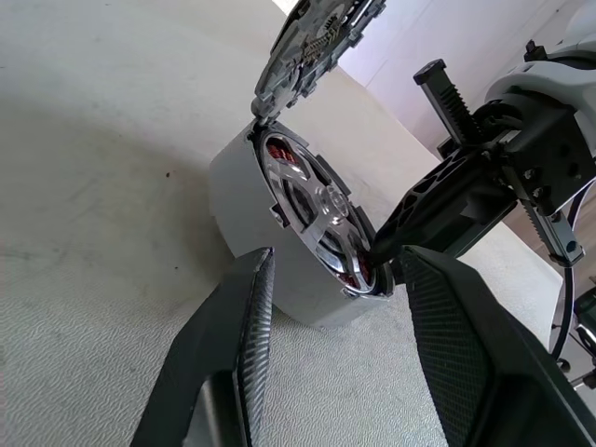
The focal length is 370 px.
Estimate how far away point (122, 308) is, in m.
0.115
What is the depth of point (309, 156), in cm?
19.8
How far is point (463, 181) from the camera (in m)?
0.162
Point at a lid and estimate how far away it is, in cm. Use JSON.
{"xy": [317, 42], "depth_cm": 13.5}
